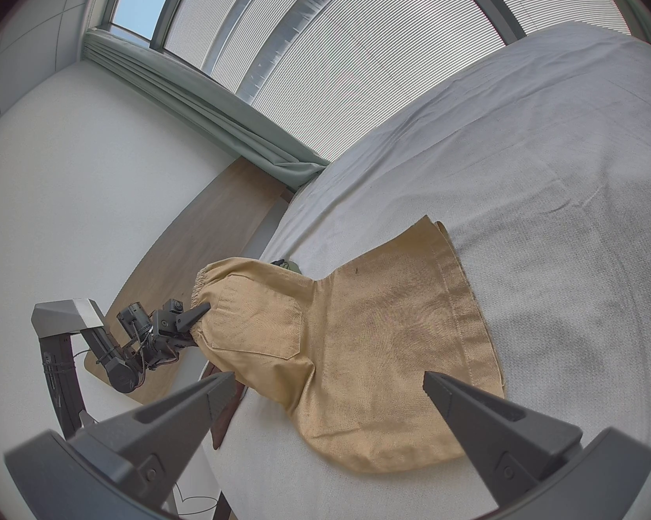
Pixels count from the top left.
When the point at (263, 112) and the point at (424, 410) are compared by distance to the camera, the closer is the point at (424, 410).
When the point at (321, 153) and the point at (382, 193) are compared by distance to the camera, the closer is the point at (382, 193).
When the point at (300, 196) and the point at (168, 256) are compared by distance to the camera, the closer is the point at (168, 256).
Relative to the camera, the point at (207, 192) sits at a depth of 41 inches.
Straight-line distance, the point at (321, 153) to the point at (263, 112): 18 inches.
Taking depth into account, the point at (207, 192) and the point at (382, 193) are 41 inches apart.
